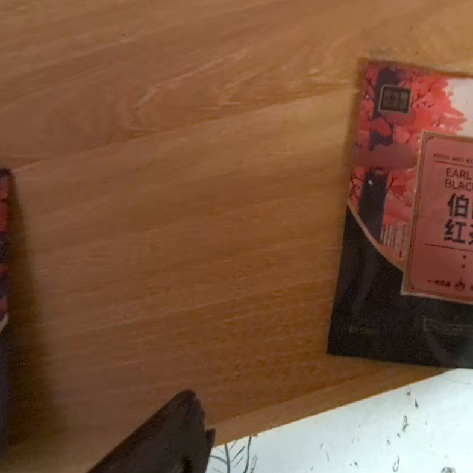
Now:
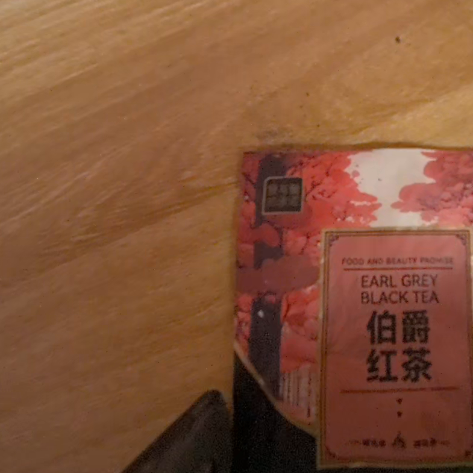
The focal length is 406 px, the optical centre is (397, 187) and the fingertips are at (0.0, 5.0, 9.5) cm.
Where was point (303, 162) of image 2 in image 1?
[412, 78]
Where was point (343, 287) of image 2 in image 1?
[433, 173]
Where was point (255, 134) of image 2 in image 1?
[367, 50]
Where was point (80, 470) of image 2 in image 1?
[214, 271]
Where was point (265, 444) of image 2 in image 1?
[365, 271]
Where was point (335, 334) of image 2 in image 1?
[424, 204]
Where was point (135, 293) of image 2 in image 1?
[265, 152]
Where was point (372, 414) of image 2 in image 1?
[444, 263]
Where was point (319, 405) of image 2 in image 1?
[408, 251]
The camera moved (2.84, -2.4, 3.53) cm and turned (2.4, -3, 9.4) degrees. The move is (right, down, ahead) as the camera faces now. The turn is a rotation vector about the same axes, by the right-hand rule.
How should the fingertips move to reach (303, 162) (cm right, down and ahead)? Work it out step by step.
In image 1: (412, 78)
Lens distortion: small
Without the rotation = (412, 78) rotated by (-2.4, 3, -9.4) degrees = (416, 93)
Shift in x = 416 − 303 = 113 px
Pixels from centre = 416 − 397 = 19 px
Depth = (focal length × move right − pixels from centre × move ahead) / shift = (406 × 2.84 − 19 × 3.53) / 113 = (1153.04 − 67.07) / 113 = 1085.97 / 113 = 9.6 cm
Right of the camera = (x − centre x) × depth / focal length = (303 − 397) × 9.6 / 406 = -2.2 cm
Down from the camera = (y − centre y) × depth / focal length = (162 − 187) × 9.6 / 406 = -0.6 cm
From the fingertips = (right, down, depth) − fingertips = (-2.2, -0.6, 9.6) − (0.0, 5.0, 9.5) = (-2.2, -5.6, 0.1) cm
Is that point where the fingertips would close? no
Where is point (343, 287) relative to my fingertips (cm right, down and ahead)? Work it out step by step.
In image 1: (433, 173)
Lens distortion: small
Without the rotation = (433, 173) rotated by (-2.4, 3, -9.4) degrees = (453, 182)
Shift in x = 453 − 343 = 110 px
Pixels from centre = 453 − 397 = 56 px
Depth = (focal length × move right − pixels from centre × move ahead) / shift = (406 × 2.84 − 56 × 3.53) / 110 = (1153.04 − 197.68) / 110 = 955.36 / 110 = 8.7 cm
Right of the camera = (x − centre x) × depth / focal length = (343 − 397) × 8.7 / 406 = -1.2 cm
Down from the camera = (y − centre y) × depth / focal length = (287 − 187) × 8.7 / 406 = 2.1 cm
From the fingertips = (right, down, depth) − fingertips = (-1.2, 2.1, 8.7) − (0.0, 5.0, 9.5) = (-1.2, -2.9, -0.8) cm
Is that point where the fingertips would close? no
